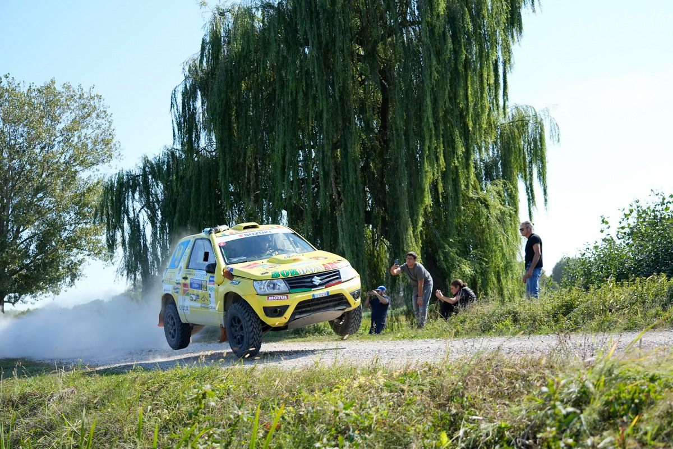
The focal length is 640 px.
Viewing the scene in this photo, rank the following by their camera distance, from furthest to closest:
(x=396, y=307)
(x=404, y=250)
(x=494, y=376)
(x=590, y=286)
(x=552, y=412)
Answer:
(x=396, y=307) → (x=404, y=250) → (x=590, y=286) → (x=494, y=376) → (x=552, y=412)

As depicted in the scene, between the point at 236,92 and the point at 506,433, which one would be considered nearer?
the point at 506,433

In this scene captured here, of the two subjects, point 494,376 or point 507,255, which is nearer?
point 494,376

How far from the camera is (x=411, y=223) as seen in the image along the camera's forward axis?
17.4 metres

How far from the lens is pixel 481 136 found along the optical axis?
18.1 meters

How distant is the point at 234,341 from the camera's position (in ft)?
34.8

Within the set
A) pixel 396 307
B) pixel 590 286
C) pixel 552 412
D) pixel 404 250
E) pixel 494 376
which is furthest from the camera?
pixel 396 307

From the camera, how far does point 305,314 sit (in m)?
10.2

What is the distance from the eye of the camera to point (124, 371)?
33.5 feet

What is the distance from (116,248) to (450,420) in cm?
1927

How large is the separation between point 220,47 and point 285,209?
536 cm

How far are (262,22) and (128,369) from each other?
11085 millimetres

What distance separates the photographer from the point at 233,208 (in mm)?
19594

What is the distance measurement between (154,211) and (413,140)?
9.89 meters

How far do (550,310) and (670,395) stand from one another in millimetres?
7057

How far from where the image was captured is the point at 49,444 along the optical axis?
7746 mm

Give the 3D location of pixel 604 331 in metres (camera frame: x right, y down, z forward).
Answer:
(3.72, 1.49, 8.84)

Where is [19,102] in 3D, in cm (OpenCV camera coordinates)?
(-1819, -697, 3666)

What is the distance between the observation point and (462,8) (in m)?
17.1

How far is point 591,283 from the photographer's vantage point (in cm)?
1659

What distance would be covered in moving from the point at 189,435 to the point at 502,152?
16743 mm

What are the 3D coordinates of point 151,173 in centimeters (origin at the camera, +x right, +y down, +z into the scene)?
(-650, -178, 2238)
